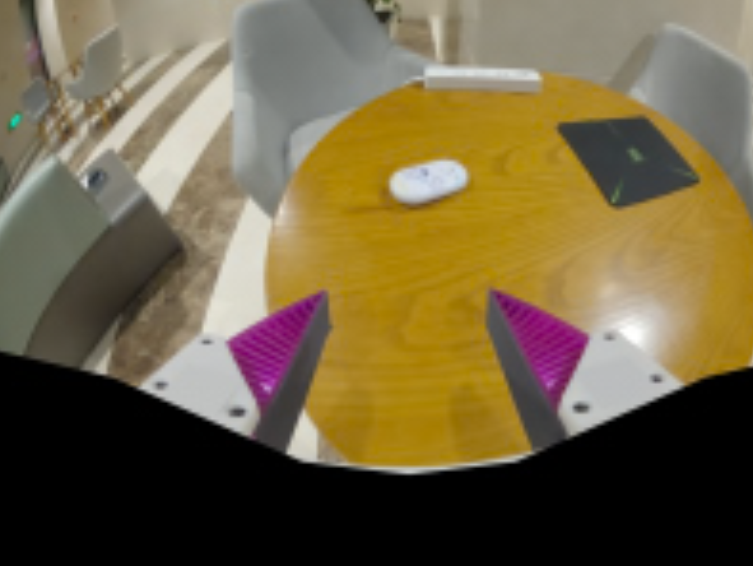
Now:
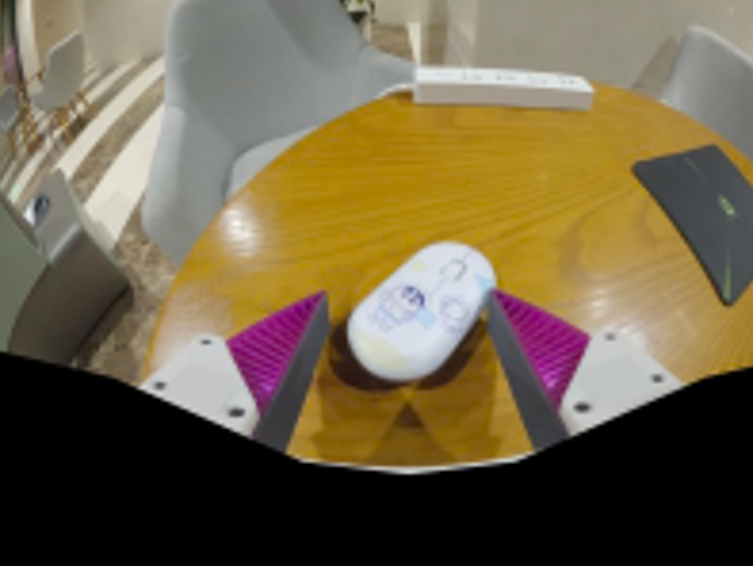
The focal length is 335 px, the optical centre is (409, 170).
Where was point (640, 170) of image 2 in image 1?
[563, 128]
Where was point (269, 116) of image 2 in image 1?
[317, 100]
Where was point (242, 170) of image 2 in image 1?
[299, 140]
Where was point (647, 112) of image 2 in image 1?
[588, 94]
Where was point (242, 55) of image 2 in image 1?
[296, 52]
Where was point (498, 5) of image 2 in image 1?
[495, 14]
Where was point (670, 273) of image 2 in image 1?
[566, 180]
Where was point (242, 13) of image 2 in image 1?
[295, 19]
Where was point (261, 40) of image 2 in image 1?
[311, 40]
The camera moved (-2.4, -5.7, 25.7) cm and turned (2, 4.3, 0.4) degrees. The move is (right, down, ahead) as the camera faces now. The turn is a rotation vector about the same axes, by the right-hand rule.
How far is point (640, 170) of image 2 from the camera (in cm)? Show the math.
Same point in image 1: (563, 128)
Lens distortion: too large to triangulate
Estimated depth ≈ 29.7 cm
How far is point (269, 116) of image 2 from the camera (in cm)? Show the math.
Same point in image 1: (317, 100)
Lens distortion: too large to triangulate
Estimated depth ≈ 85.2 cm
